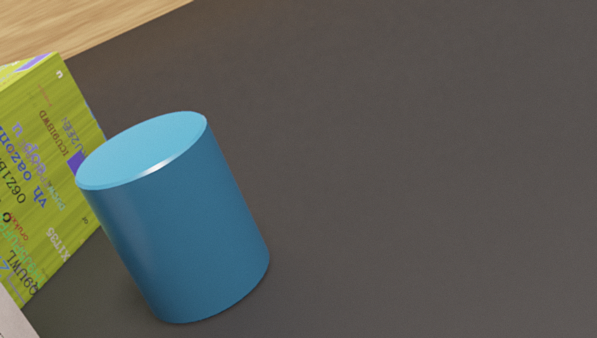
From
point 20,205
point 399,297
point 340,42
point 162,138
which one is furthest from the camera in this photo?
point 340,42

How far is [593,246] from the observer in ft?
0.807

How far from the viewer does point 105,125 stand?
56.9 centimetres

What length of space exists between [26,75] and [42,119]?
0.024m

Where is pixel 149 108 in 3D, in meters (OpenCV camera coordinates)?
(-0.119, -0.048, 0.566)

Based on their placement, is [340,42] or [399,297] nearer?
[399,297]

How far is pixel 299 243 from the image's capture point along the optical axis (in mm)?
315

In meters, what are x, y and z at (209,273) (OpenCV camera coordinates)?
(-0.036, 0.042, 0.283)

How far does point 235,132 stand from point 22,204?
0.470 ft

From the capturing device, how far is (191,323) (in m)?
0.293

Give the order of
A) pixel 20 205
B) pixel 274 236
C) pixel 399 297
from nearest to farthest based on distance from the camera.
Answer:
pixel 399 297
pixel 274 236
pixel 20 205

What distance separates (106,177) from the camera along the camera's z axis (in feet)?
0.883

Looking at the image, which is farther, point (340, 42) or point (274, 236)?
point (340, 42)

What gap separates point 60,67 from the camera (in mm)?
394

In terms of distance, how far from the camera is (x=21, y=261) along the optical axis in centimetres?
35.9

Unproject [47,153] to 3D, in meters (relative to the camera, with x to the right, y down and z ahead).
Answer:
(-0.135, -0.009, 0.380)

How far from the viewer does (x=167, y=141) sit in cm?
27.9

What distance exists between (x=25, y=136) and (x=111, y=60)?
1.350ft

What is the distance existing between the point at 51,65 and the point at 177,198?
6.50 inches

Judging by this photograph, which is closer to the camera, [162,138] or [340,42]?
[162,138]

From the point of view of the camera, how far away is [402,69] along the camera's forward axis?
1.462 ft

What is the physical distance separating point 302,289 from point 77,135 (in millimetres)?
183

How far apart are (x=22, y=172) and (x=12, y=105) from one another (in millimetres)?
35
